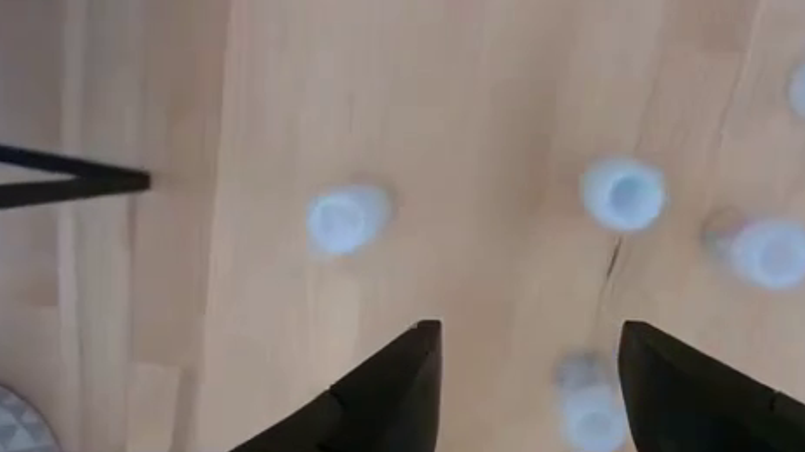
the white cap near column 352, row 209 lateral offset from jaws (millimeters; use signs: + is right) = -71
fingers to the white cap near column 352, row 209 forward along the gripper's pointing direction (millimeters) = 164
